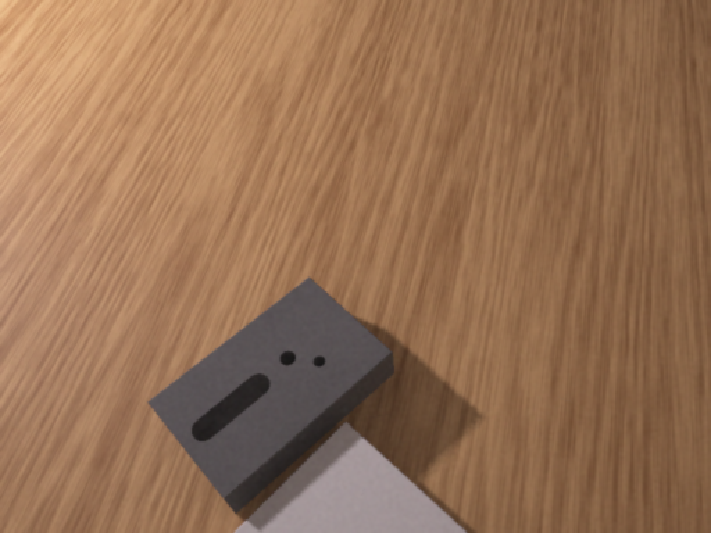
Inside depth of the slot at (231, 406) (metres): 0.011
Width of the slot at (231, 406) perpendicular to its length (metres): 0.011
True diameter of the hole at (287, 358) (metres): 0.007
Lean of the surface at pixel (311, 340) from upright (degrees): 90
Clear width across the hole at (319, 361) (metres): 0.006
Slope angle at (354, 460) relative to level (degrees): 0
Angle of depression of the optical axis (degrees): 54
